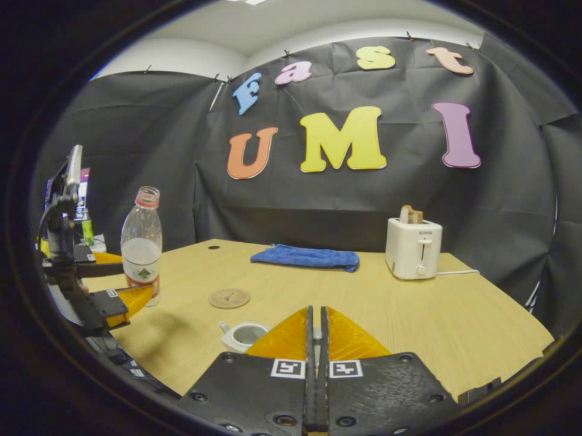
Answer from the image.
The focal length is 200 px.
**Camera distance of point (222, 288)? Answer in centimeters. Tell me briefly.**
The z-distance from the camera to point (222, 288) is 44.0 centimeters.

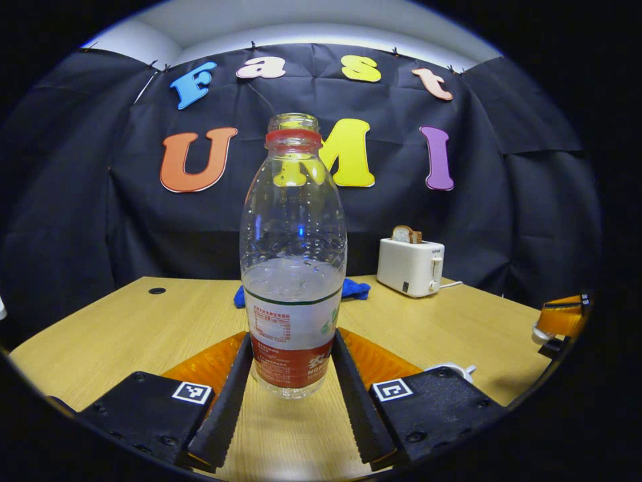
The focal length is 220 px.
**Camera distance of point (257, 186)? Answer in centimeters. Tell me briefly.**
The z-distance from the camera to point (257, 186) is 9.7 centimeters.

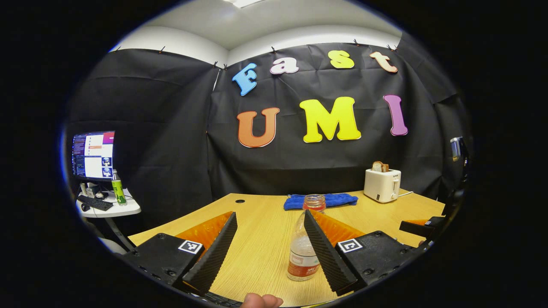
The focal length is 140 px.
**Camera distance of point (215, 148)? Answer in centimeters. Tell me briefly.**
The z-distance from the camera to point (215, 148) is 90.8 centimeters.

